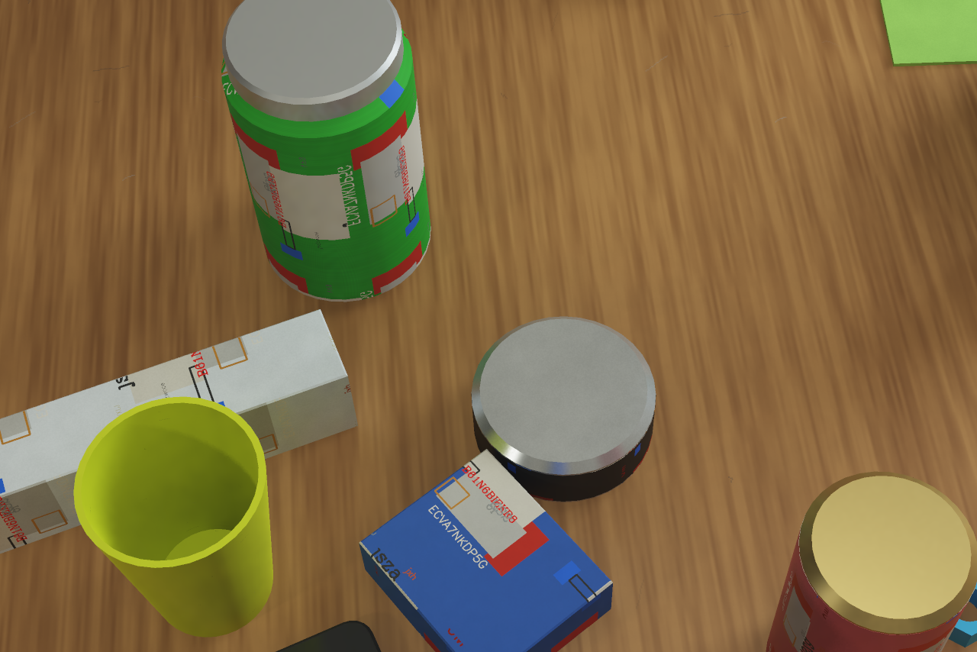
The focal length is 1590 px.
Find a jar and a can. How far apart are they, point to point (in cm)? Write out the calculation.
Jar: at (329, 141), depth ~ 69.4 cm
Can: at (564, 407), depth ~ 72.5 cm
Offset across the image ~ 15.7 cm
Depth offset = 72.5 - 69.4 = 3.1 cm
Total distance = sqrt(offset across the image**2 + depth offset**2) = sqrt(15.7**2 + 3.1**2) = 16.0 cm
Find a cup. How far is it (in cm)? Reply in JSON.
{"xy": [180, 508], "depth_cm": 71.4}
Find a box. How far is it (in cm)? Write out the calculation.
Pixel: (485, 567)
Opposite edges: (418, 632), (552, 518)
Apparent size = sqrt((552 - 418)**2 + (632 - 518)**2) = 176 px
Real size ~ 7.6 cm
Depth = focal length * real size / apparent size = 1590 * 7.6 / 176 = 68.7 cm
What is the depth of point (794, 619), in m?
0.618
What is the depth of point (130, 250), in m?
0.826
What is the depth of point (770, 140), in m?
0.852
